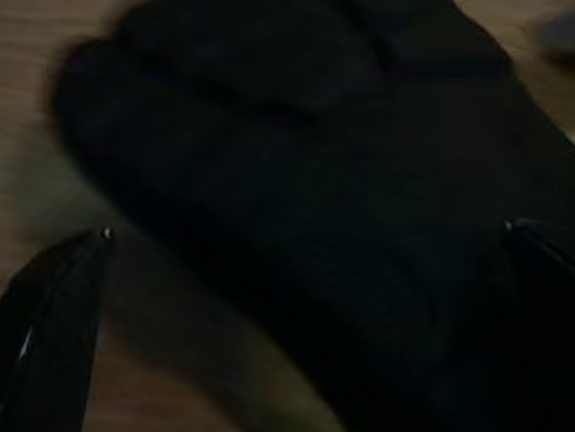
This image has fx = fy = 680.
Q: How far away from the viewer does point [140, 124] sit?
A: Estimated at 13.7 cm.
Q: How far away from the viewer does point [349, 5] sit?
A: Estimated at 15.4 cm.
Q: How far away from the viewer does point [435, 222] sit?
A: Estimated at 11.9 cm.
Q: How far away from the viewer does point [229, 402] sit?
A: Estimated at 13.6 cm.
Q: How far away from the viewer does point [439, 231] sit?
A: Estimated at 11.8 cm.
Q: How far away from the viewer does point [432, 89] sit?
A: Estimated at 14.1 cm.
